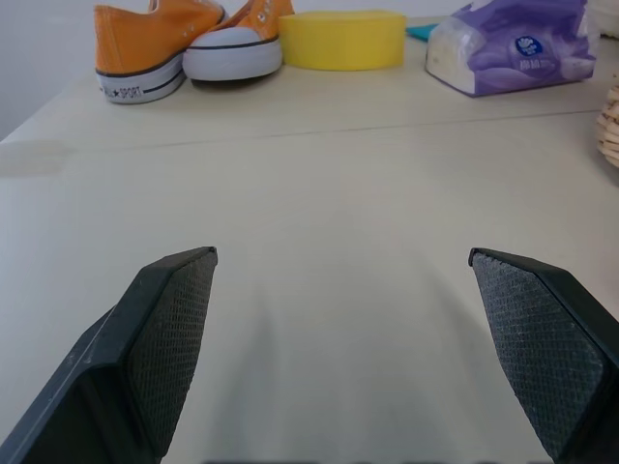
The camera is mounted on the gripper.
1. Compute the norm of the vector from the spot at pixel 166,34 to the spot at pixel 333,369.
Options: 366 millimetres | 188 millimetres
366 millimetres
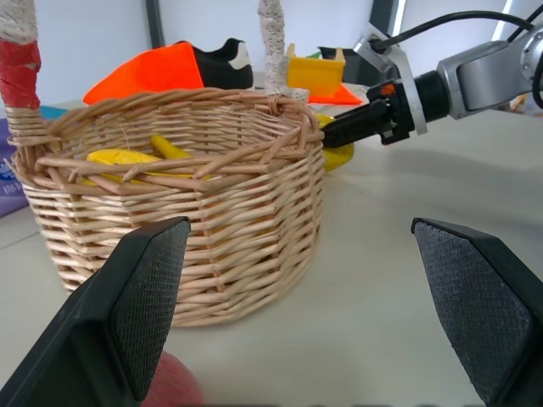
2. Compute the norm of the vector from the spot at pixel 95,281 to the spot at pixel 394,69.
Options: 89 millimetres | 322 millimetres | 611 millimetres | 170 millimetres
322 millimetres
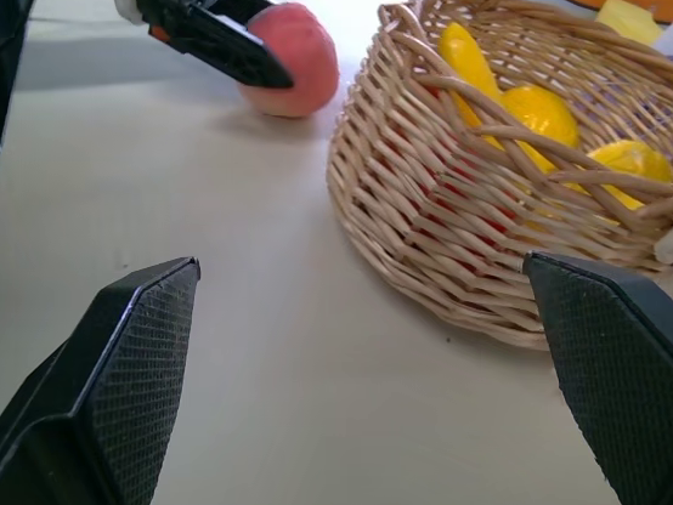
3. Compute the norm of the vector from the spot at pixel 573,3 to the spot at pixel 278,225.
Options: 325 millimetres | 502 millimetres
502 millimetres
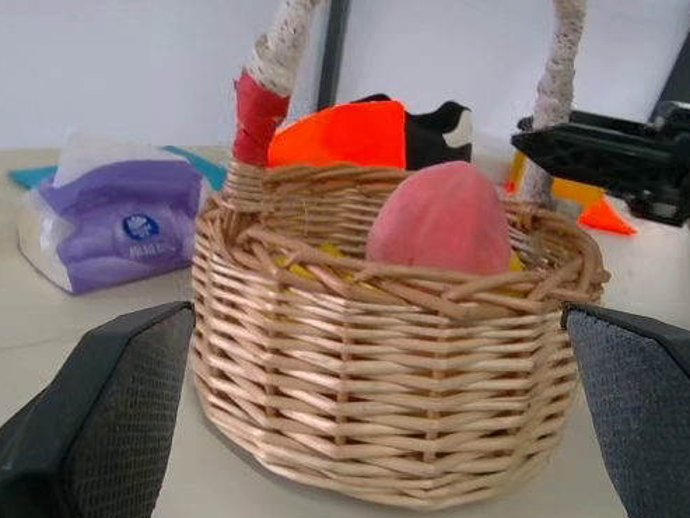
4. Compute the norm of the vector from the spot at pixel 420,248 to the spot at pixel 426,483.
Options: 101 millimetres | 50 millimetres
101 millimetres
